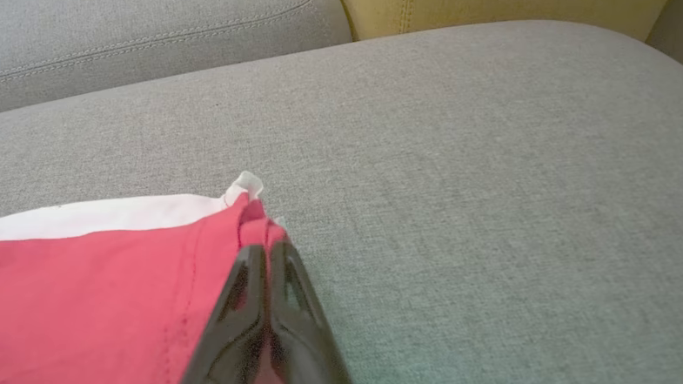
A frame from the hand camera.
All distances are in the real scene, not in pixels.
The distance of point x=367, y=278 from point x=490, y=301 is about 4.7 centimetres.
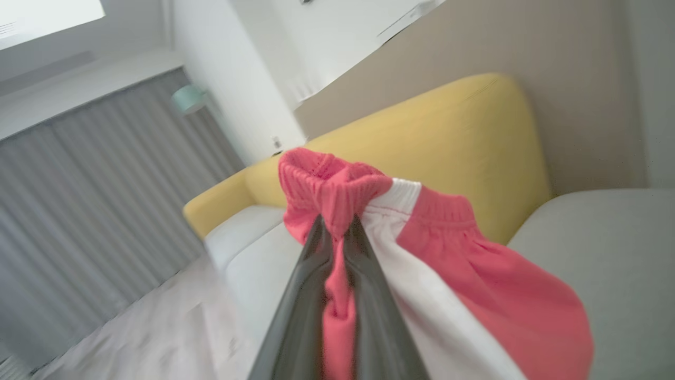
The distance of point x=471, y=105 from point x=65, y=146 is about 369.1 centimetres.
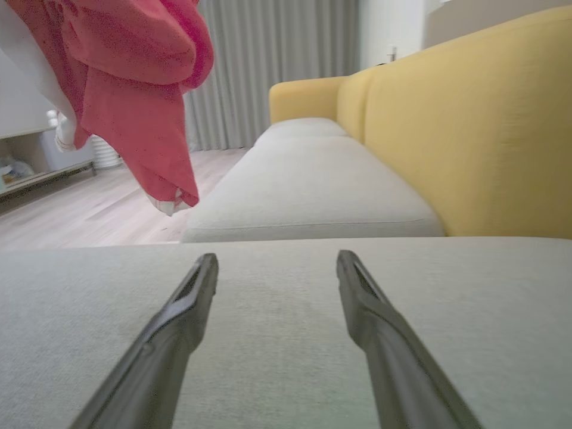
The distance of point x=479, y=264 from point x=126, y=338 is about 38.9 centimetres.
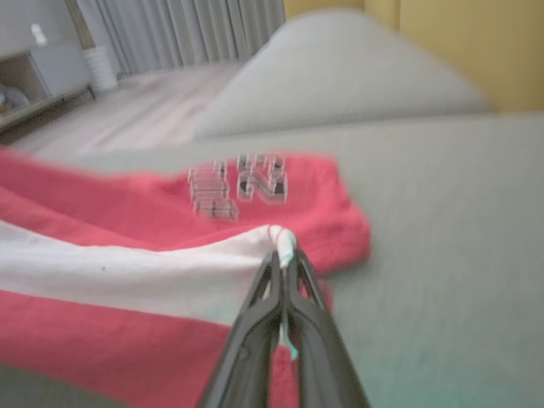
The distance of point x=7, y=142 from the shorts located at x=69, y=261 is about 271.1 centimetres.
